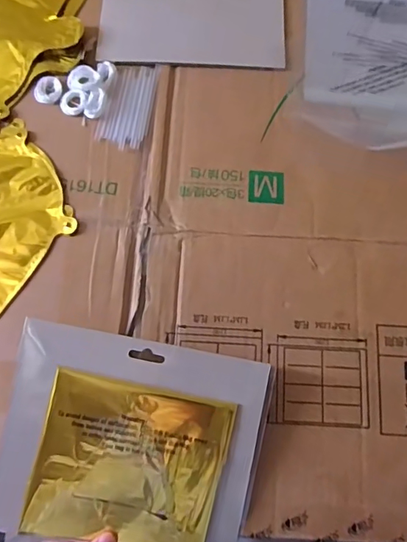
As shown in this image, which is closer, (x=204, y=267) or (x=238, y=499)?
(x=238, y=499)

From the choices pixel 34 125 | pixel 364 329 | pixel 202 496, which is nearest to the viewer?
pixel 202 496

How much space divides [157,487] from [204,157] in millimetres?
292

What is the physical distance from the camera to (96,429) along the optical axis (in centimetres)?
37.4

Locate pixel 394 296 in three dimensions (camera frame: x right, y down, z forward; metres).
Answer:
(0.171, 0.022, 0.426)

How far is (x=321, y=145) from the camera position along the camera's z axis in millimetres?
461

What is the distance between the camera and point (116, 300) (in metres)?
0.42

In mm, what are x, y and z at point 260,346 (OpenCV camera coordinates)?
(50, 65, 413)

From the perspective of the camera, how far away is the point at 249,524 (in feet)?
1.25

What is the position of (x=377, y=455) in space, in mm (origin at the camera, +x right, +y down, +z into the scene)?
(143, 151, 394)

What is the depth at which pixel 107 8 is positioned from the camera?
54.5 centimetres

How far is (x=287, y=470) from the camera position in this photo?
39.3 cm

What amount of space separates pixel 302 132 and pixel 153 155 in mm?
149

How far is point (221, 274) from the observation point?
42.6 centimetres

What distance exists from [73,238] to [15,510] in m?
0.23

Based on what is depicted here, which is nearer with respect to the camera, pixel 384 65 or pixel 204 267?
pixel 204 267

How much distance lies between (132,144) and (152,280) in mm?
137

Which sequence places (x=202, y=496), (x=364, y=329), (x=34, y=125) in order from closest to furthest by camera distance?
(x=202, y=496) → (x=364, y=329) → (x=34, y=125)

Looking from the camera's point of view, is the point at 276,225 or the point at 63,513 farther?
the point at 276,225

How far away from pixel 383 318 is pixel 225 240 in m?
0.15

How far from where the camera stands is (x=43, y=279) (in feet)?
1.39

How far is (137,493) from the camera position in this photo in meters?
0.38

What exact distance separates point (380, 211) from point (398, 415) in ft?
0.59
